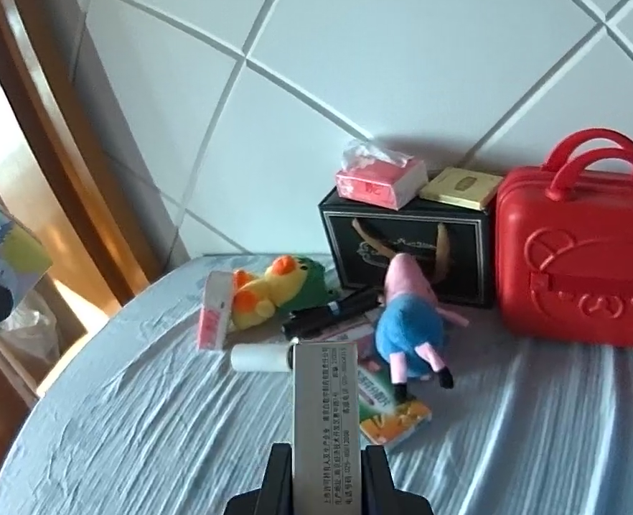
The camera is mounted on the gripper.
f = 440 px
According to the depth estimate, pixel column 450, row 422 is 0.520 metres from the camera.
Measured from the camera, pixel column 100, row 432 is 0.649 metres away.
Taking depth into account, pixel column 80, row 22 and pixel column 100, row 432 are 0.798 metres apart.
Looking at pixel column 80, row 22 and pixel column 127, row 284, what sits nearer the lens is pixel column 80, row 22.
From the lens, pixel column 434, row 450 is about 0.493 metres away.
